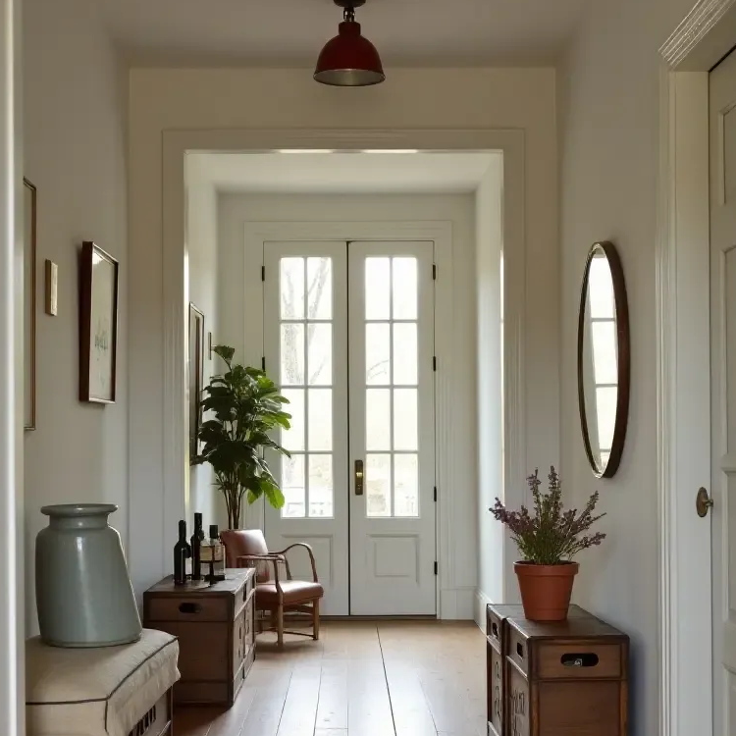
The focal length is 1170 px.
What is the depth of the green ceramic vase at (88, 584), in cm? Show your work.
Edge pixels: (88, 504), (88, 647)
Real span ≈ 39.2 cm
Span in the image = 647 − 504 = 143 px
Distance = focal length × real span / span in the image = 1170 × 39.2 / 143 = 320.7 cm
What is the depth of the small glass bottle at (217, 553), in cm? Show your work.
Edge pixels: (216, 525), (218, 581)
Real span ≈ 27.8 cm
Span in the image = √((218 − 216)² + (581 − 525)²) = 56 px
Distance = focal length × real span / span in the image = 1170 × 27.8 / 56 = 580.8 cm
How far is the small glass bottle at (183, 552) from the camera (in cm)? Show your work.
Edge pixels: (182, 519), (182, 585)
Real span ≈ 29.6 cm
Span in the image = 585 − 519 = 66 px
Distance = focal length × real span / span in the image = 1170 × 29.6 / 66 = 524.7 cm
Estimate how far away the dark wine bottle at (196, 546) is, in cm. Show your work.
Edge pixels: (199, 512), (194, 580)
Real span ≈ 31.4 cm
Span in the image = √((199 − 194)² + (580 − 512)²) = 68 px
Distance = focal length × real span / span in the image = 1170 × 31.4 / 68 = 540.3 cm
